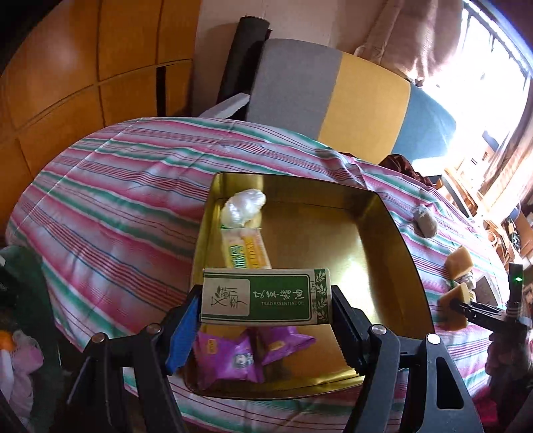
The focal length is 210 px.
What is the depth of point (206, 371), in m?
0.136
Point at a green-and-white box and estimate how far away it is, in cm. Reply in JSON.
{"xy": [236, 296], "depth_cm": 10.4}
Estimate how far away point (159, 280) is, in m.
0.218
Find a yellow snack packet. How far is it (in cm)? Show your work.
Position in the image: (243, 247)
Edge pixels: (222, 249), (264, 247)
Apparent size = sqrt((264 - 222)^2 + (249 - 247)^2) = 42 px
Real size ≈ 5.0 cm
Depth = focal length * real size / apparent size = 210 * 5.0 / 42 = 25.0 cm
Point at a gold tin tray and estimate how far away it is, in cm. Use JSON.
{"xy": [313, 223], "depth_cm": 31.7}
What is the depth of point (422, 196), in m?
0.429
